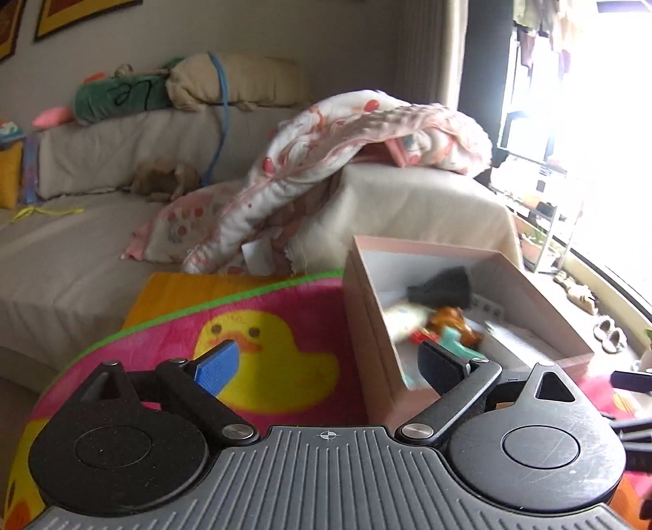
- the point at (478, 131) camera range: 16.3 in
- the point at (100, 378) depth from viewpoint: 2.9 in
- which nearer the point at (291, 301) or the point at (539, 232): The point at (291, 301)
- farther target (the point at (403, 439), the point at (194, 277)): The point at (194, 277)
- the point at (197, 66) distance to camera: 28.4 in
